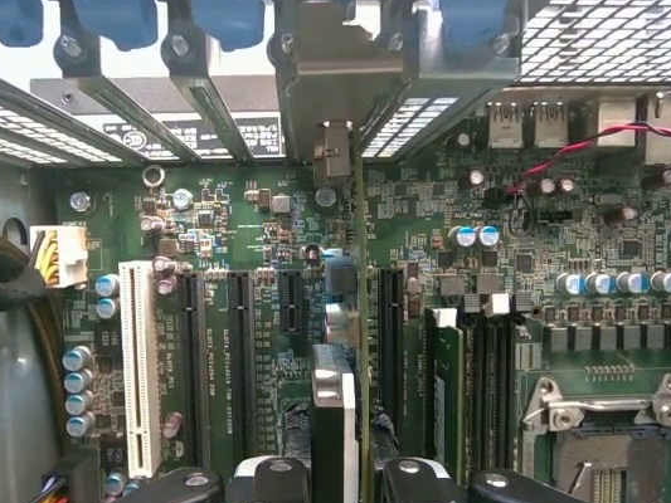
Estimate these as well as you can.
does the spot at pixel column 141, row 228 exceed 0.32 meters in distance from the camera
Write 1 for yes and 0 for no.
0
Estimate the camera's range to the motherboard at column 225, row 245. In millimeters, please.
around 202 millimeters
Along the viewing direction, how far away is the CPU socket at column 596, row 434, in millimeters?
around 213 millimeters
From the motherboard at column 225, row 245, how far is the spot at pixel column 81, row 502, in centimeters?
around 11.4 centimeters
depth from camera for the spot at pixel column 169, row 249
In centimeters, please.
around 19.9 centimeters
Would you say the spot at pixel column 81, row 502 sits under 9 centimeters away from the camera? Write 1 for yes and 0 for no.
0
